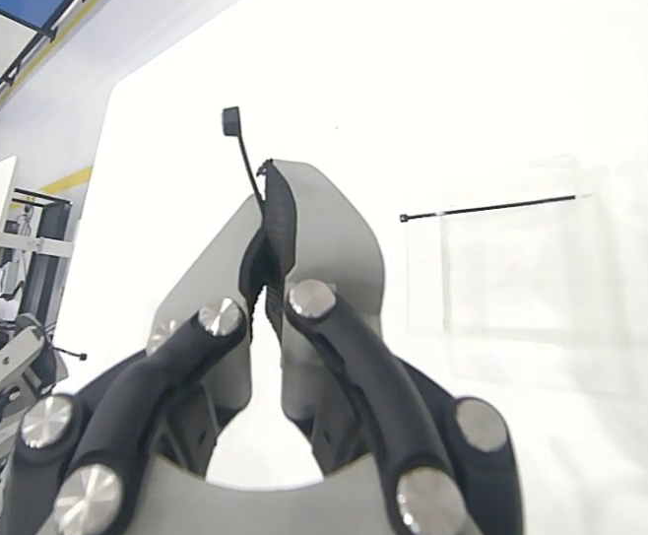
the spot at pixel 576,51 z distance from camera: 10.6 inches.
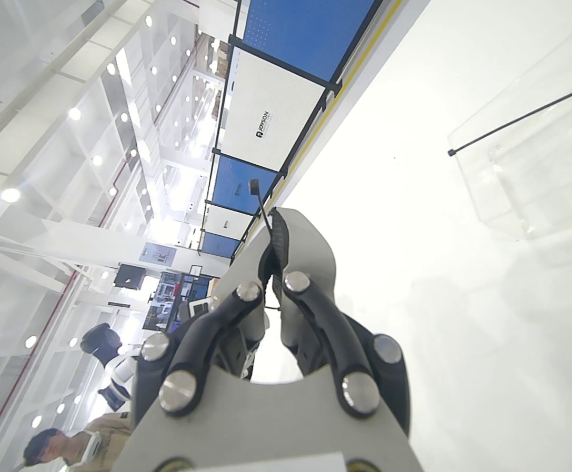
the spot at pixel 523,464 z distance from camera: 5.8 inches.
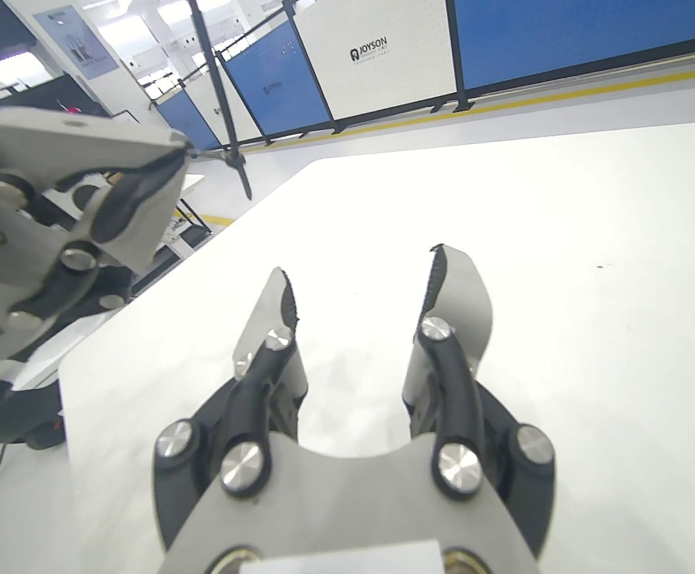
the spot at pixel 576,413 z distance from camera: 6.0 inches.
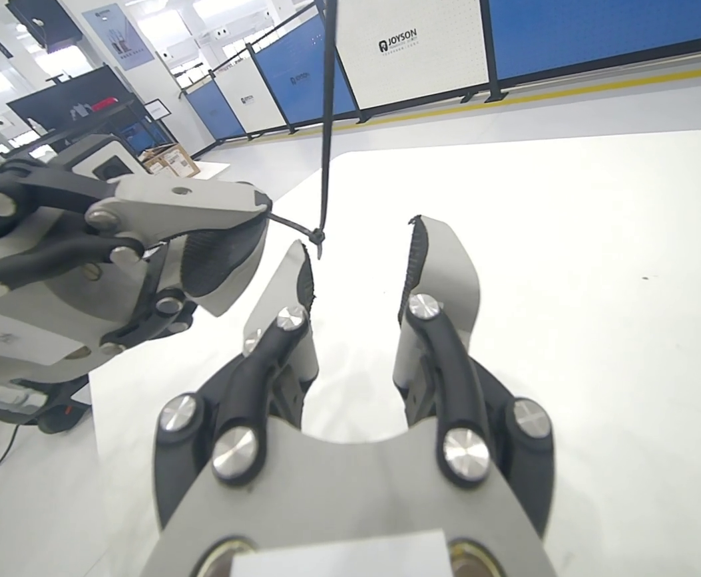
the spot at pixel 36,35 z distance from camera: 132.5 inches.
